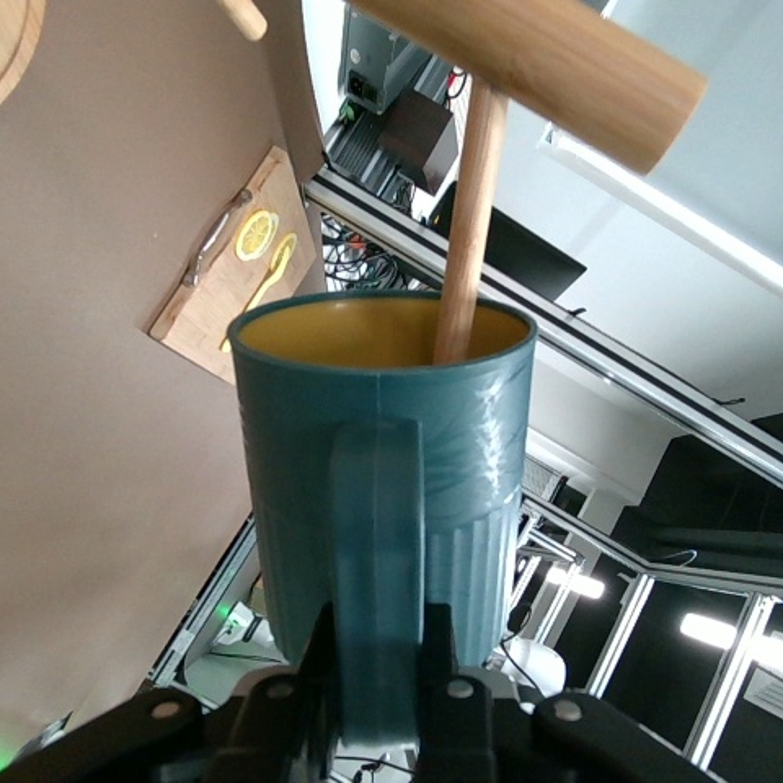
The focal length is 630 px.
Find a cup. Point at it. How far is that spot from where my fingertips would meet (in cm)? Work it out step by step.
Where the fingertips would meet: at (384, 637), depth ≈ 16.4 cm
Cup: at (384, 490), depth ≈ 12.5 cm
Ahead = object depth - fingertip depth = 12.5 - 16.4 = -3.9 cm
Right of the fingertips ≈ 0.2 cm
Down from the fingertips ≈ -4.4 cm
Total distance = √(ahead² + right² + down²) = √((-3.9)² + 0.2² + (-4.4)²) = 5.9 cm
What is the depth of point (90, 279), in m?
0.494
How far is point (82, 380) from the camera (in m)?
0.567
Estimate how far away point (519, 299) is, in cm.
78.7
